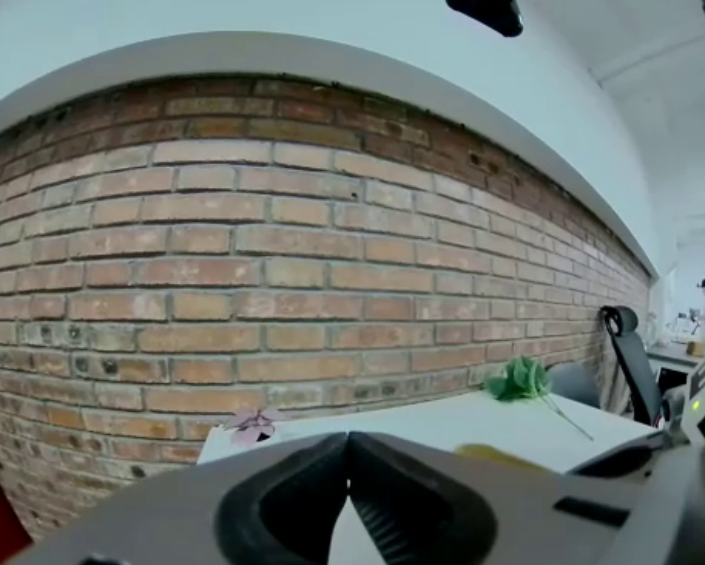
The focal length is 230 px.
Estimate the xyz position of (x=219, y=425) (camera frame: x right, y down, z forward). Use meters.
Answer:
(-0.239, 0.249, 0.331)

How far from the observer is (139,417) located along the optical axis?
11.48 inches

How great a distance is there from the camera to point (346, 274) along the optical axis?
1.431 feet

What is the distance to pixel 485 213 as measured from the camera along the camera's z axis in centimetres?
56.2

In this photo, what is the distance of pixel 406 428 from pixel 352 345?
0.605ft

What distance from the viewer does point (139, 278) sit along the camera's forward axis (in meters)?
0.322

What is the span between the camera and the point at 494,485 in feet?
0.158

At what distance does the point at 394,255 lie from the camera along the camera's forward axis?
0.469 m

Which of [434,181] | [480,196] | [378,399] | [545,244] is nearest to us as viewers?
[378,399]

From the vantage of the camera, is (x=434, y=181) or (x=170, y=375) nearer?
(x=170, y=375)

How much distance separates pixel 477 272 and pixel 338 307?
359mm

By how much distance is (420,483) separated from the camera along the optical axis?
55 millimetres

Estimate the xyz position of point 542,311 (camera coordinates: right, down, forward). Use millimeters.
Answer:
(607, 70, 629)

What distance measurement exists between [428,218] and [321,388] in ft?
1.375

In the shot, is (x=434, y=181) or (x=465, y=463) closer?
(x=465, y=463)

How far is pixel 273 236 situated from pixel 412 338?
13.32 inches

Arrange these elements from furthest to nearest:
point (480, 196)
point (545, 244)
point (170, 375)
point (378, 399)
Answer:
point (545, 244), point (480, 196), point (378, 399), point (170, 375)

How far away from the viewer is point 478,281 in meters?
0.539

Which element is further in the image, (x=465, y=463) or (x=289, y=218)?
(x=289, y=218)

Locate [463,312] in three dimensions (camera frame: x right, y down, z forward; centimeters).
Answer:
(26.2, 6.5, 51.8)

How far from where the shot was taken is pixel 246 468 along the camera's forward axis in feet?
0.196

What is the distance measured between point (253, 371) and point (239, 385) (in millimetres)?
38

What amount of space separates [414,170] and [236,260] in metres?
0.413
